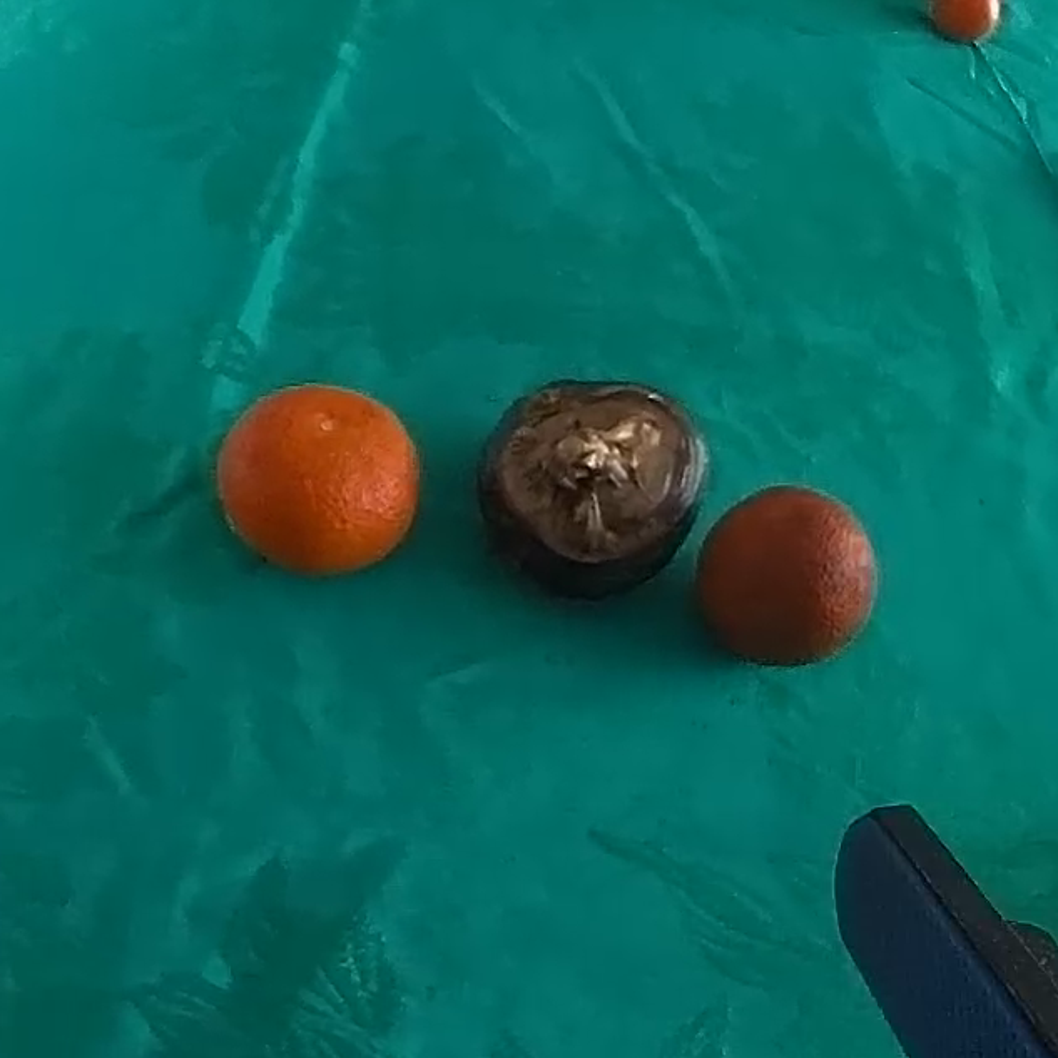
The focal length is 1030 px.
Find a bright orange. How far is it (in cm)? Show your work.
Location: (318, 468)
Opposite edges: (216, 479), (418, 479)
Size in the image = 418 - 216 = 202 px
Real size ≈ 3.4 cm
Depth = focal length * real size / size in the image = 1030 * 3.4 / 202 = 17.3 cm
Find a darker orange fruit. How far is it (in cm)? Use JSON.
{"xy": [783, 574], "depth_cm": 16.3}
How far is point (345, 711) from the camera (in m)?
0.171
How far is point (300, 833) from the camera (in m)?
0.158
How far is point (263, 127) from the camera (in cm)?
26.3
